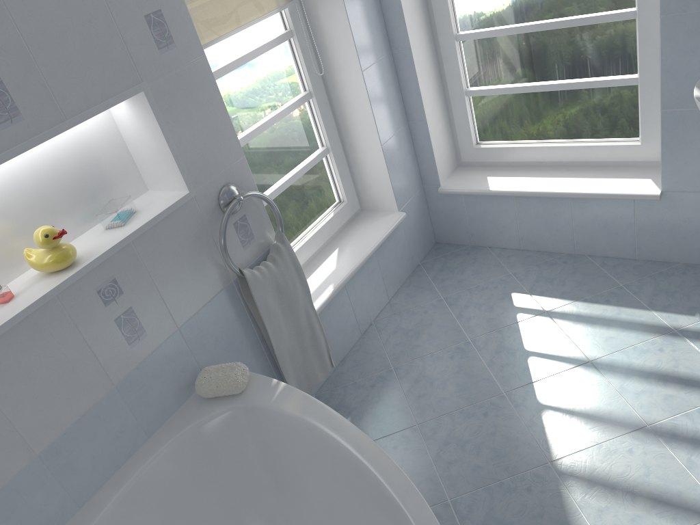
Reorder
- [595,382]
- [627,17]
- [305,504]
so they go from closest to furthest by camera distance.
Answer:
[305,504]
[595,382]
[627,17]

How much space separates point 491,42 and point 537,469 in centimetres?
175

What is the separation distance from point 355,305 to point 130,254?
1133mm

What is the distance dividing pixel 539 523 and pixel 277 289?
1.09 metres

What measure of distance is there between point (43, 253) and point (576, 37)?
2.09 metres

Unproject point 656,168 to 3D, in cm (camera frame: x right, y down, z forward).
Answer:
(128, -39, 252)

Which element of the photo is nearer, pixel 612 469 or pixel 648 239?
pixel 612 469

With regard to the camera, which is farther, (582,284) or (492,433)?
(582,284)

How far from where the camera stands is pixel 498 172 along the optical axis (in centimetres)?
288

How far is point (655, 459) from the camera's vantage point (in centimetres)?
180

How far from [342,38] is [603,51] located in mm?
1035

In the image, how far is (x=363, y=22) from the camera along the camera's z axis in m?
2.46

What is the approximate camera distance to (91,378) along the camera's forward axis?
1.63m

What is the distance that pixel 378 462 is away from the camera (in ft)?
4.91

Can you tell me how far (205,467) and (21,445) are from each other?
0.52 metres

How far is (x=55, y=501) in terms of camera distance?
1577mm

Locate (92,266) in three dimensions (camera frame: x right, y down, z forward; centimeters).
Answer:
(-68, 1, 160)

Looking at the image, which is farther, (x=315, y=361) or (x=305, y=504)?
(x=315, y=361)

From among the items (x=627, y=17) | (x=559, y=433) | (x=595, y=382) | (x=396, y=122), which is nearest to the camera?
(x=559, y=433)

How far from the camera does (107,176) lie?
1822 millimetres

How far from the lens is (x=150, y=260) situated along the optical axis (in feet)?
5.72

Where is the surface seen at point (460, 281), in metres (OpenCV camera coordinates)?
(0.51, 0.09, 2.81)

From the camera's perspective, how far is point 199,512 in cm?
178
